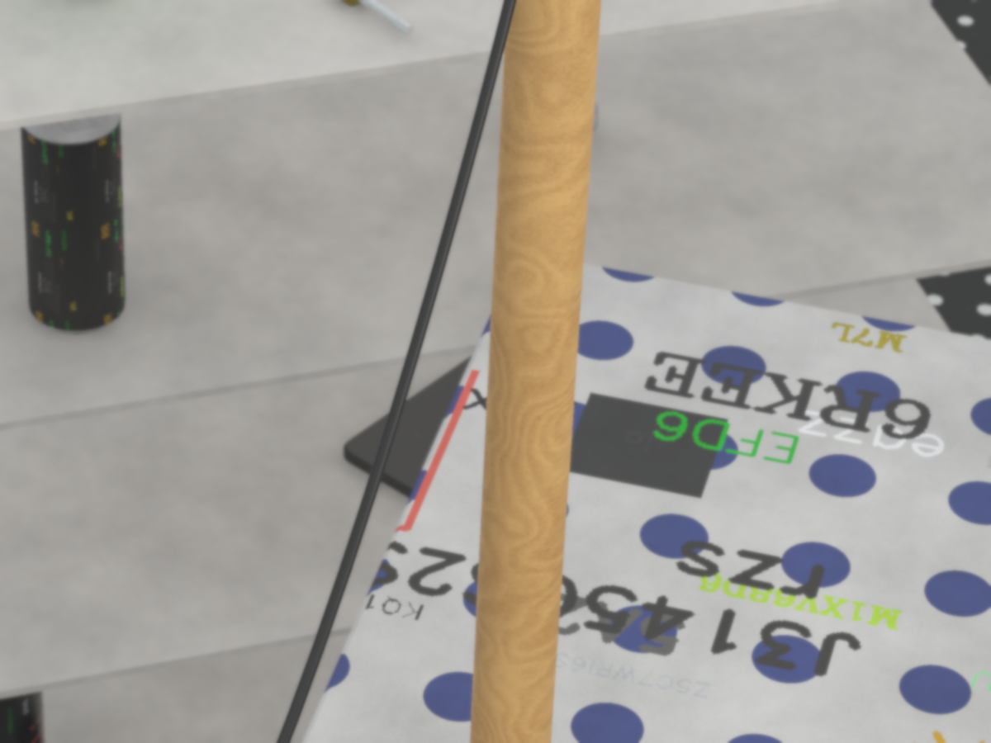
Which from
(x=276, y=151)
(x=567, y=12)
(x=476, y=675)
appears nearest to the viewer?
(x=567, y=12)

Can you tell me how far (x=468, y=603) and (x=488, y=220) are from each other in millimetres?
758

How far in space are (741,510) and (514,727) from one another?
0.25 meters

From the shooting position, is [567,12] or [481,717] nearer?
[567,12]

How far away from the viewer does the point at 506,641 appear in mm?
1221

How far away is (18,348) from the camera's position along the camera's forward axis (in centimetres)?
204.9

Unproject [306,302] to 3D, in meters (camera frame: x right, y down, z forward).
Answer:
(-0.104, -0.038, 2.092)

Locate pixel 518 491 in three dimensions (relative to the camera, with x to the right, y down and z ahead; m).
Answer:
(0.007, 0.038, 1.181)

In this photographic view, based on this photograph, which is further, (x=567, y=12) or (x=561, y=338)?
(x=561, y=338)

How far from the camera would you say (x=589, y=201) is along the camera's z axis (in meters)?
2.18

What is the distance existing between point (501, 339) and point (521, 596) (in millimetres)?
101

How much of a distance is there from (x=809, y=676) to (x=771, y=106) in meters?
0.91

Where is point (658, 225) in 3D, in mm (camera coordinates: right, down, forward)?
(93, -83, 2162)

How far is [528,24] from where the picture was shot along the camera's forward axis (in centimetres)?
107.6

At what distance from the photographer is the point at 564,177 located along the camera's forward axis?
43.61 inches

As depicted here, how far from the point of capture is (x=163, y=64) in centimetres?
192.7

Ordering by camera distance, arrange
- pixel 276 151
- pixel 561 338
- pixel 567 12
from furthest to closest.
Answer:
1. pixel 276 151
2. pixel 561 338
3. pixel 567 12

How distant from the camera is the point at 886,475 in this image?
149.0cm

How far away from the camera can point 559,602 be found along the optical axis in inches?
48.14

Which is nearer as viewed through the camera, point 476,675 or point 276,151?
point 476,675

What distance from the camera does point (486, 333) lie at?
155.1 centimetres

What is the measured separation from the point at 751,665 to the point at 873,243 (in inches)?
30.99

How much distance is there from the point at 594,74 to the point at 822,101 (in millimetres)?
1188
